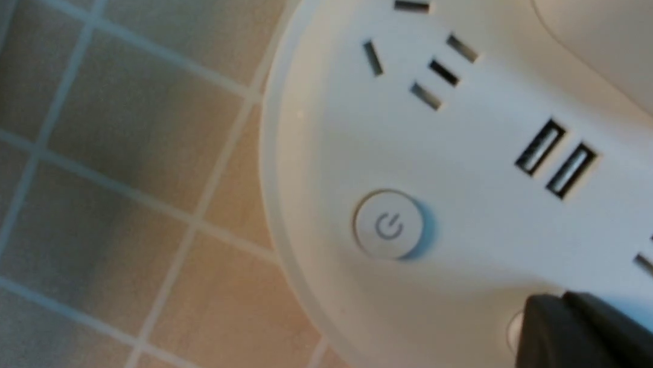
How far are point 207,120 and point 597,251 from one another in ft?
0.344

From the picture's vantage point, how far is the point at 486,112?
120 millimetres

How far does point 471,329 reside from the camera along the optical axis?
0.125m

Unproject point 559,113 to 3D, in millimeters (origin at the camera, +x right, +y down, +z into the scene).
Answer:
(51, -16, 120)

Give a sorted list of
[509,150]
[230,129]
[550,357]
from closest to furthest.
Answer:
[550,357]
[509,150]
[230,129]

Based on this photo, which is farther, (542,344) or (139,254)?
(139,254)

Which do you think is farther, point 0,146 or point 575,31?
point 0,146

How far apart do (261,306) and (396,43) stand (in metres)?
0.084

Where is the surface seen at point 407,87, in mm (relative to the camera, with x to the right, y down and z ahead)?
(18, -21, 120)

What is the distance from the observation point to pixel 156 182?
15.6cm

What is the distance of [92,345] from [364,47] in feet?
0.379

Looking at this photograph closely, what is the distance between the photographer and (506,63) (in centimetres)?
11.9

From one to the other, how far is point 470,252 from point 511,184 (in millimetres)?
18

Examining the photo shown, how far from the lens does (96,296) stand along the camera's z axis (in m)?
0.160

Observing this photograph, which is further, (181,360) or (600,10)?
(181,360)

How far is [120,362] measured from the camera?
0.531 ft

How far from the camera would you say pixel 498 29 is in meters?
0.119

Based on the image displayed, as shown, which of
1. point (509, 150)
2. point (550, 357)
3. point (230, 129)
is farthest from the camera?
point (230, 129)

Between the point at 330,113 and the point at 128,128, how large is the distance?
0.212ft

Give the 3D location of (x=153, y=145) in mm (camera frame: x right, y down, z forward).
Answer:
(-48, -11, 155)

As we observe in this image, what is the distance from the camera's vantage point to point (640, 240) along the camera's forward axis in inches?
4.77

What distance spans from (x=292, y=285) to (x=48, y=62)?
0.092 m

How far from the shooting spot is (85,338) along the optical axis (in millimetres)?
162
